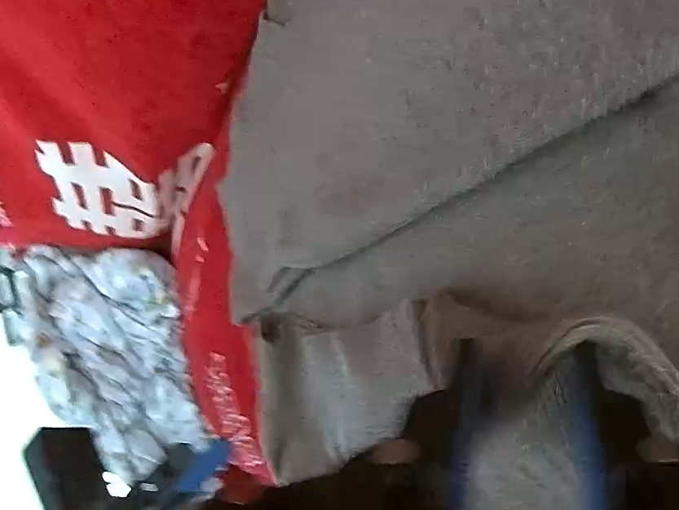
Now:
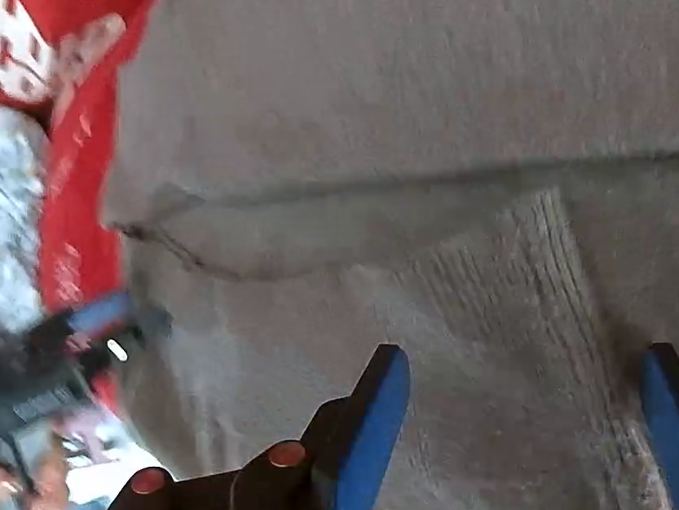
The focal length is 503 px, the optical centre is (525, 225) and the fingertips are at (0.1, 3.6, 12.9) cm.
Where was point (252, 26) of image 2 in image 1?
[311, 113]
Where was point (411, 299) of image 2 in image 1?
[480, 297]
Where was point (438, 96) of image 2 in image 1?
[455, 118]
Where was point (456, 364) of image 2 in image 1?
[527, 342]
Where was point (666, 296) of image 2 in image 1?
out of view
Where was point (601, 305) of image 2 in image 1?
[630, 258]
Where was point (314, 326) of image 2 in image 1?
[415, 348]
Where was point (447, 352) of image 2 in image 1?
[517, 333]
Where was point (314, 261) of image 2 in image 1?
[405, 289]
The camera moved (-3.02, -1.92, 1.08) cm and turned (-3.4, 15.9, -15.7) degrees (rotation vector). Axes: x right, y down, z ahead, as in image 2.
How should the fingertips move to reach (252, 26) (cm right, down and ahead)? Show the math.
Same point in image 1: (311, 113)
Lens distortion: too large to triangulate
Estimated depth ≈ 20.9 cm
Right of the camera ≈ -13.6 cm
Down from the camera ≈ -9.9 cm
Offset = (right, down, depth) - fingertips = (-13.6, -9.9, 20.9) - (0.1, 3.6, 12.9) = (-13.7, -13.5, 8.0) cm
Between the fingers? no
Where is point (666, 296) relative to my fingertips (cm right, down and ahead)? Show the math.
Same point in image 1: out of view, so can't triangulate
Estimated depth ≈ 12.1 cm
Right of the camera = (x - centre x) * depth / focal length = (666 - 525) * 12.1 / 503 = 3.4 cm
Down from the camera = (y - centre y) * depth / focal length = (296 - 225) * 12.1 / 503 = 1.7 cm
Offset = (right, down, depth) - fingertips = (3.4, 1.7, 12.1) - (0.1, 3.6, 12.9) = (3.3, -1.9, -0.8) cm
Between the fingers? no
